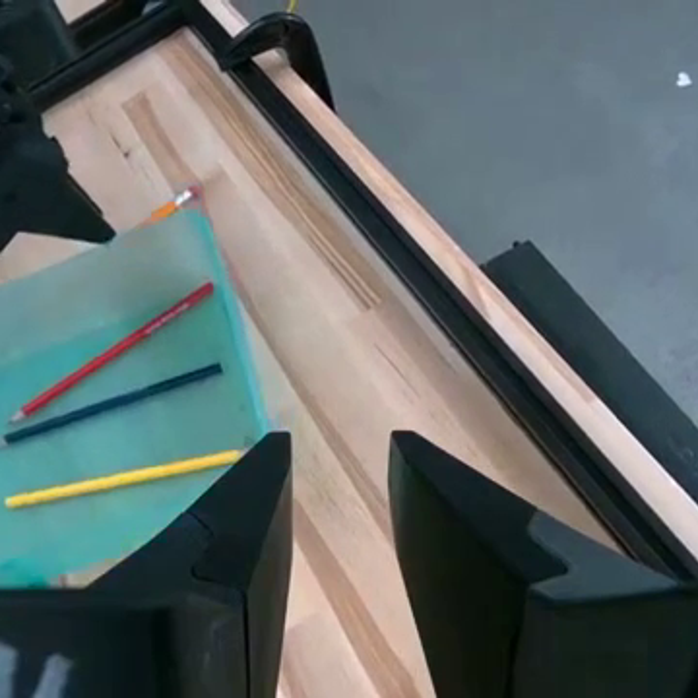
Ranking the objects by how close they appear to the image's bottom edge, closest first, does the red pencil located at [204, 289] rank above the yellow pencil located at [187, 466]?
no
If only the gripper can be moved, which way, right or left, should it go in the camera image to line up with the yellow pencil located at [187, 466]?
left
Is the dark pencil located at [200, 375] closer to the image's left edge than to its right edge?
yes
